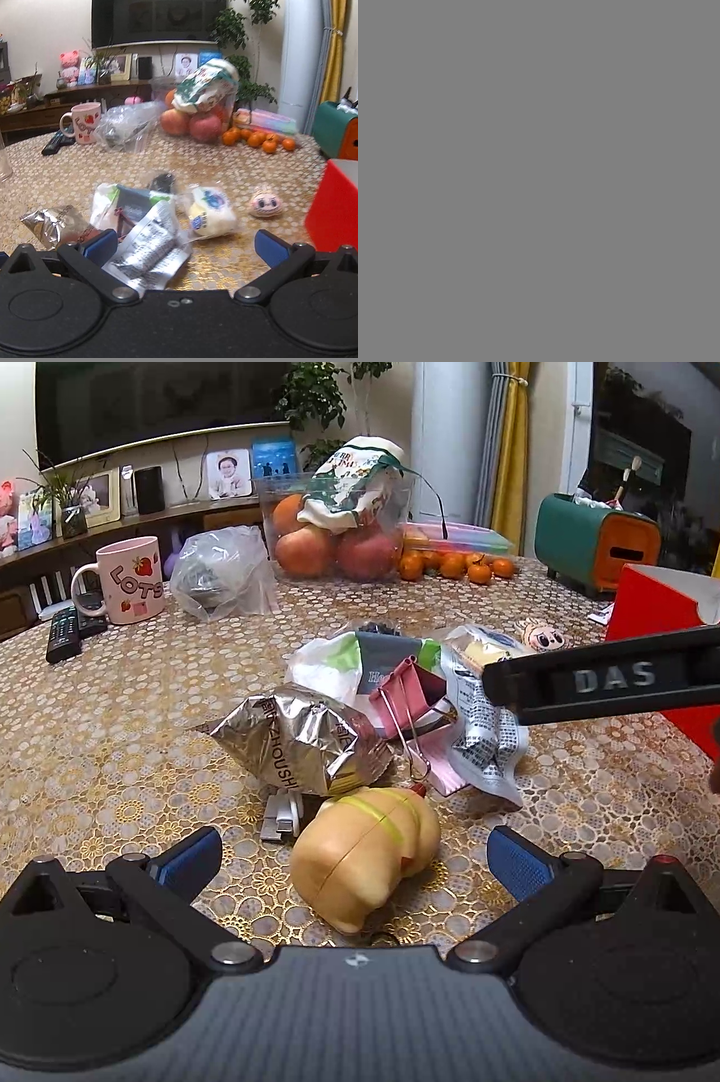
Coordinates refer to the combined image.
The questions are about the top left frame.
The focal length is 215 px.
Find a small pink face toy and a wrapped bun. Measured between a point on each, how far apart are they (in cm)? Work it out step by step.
Small pink face toy: at (266, 206), depth ≈ 28.9 cm
Wrapped bun: at (212, 211), depth ≈ 24.8 cm
Offset across the image ≈ 8.3 cm
Depth offset = 28.9 - 24.8 = 4.1 cm
Straight-line distance = √(offset across the image² + depth offset²) = √(8.3² + 4.1²) = 9.3 cm
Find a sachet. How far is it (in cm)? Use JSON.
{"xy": [149, 243], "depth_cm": 20.6}
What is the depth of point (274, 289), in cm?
5.8
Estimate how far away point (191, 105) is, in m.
0.469
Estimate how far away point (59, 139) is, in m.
0.512
